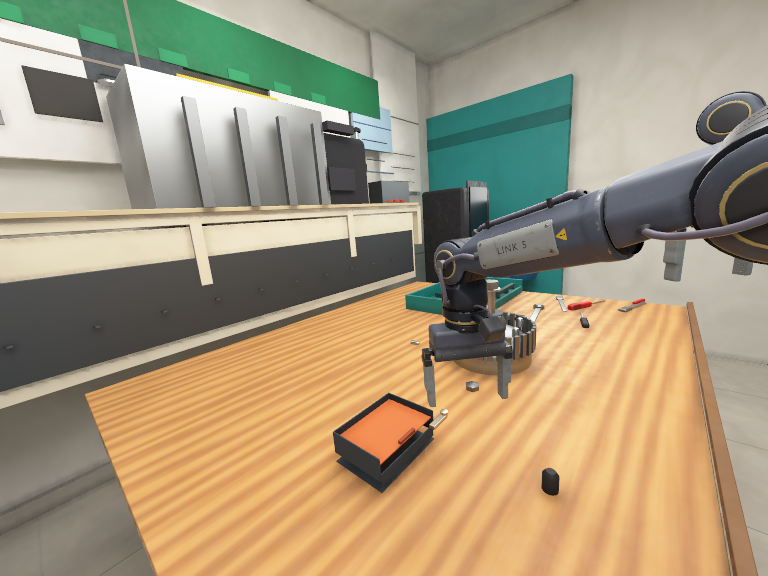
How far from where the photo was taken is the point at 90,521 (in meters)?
1.423

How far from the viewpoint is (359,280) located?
222.2 cm

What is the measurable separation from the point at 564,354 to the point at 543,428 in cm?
43.5

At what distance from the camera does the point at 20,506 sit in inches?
56.50

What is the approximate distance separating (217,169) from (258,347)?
34.37 inches

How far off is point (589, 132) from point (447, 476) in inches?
123.15

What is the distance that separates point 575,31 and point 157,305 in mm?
3593

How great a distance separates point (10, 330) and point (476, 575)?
151.0 centimetres

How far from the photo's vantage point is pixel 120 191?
1.622 m

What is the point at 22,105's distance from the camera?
4.239ft

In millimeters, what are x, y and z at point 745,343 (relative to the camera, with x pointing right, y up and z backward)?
(2690, -413, -2329)

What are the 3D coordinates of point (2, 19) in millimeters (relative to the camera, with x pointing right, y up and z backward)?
(-1505, 1059, -1235)

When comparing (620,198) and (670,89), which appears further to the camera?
(670,89)

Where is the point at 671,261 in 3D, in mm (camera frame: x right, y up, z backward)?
(458, 42, -498)

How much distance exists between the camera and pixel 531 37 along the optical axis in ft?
9.178

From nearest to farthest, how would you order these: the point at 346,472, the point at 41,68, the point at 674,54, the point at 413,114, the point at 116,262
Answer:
the point at 346,472 < the point at 116,262 < the point at 41,68 < the point at 674,54 < the point at 413,114

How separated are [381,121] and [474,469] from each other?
294.7cm

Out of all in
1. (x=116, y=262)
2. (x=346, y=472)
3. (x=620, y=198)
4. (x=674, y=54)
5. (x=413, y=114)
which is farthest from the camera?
(x=413, y=114)

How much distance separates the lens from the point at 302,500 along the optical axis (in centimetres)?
57.6

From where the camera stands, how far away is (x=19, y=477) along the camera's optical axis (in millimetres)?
1445

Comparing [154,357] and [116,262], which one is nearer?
[116,262]

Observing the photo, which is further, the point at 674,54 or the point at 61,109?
the point at 674,54

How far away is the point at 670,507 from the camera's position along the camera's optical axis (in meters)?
0.511
